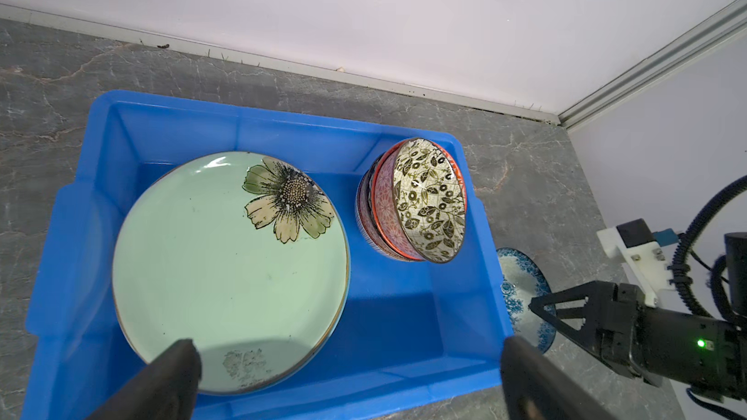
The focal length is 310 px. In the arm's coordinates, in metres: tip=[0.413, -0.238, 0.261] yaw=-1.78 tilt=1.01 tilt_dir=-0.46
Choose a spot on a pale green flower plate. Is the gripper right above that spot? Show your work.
Pale green flower plate: at (232, 260)
Spot straight below the gripper: (251, 360)
Offset right in the image ≈ -0.028 m
Offset up in the image ≈ 0.077 m
Image right, in the arm's axes = (cos(yaw), sin(yaw)) = (cos(-1.78), sin(-1.78)) = (-0.208, -0.978)
Image up, in the arm's axes = (-sin(yaw), cos(yaw)) = (0.978, -0.208)
Move = offset right · image right + offset up · image up = -0.028 · (-0.208, -0.978) + 0.077 · (0.978, -0.208) = (0.081, 0.011) m
New position = tip + move = (0.413, -0.238) + (0.081, 0.011) = (0.494, -0.227) m
Distance to move = √(0.081² + 0.011²) = 0.082 m
Lined up (within 0.02 m)? 0.082 ≥ 0.02, so no
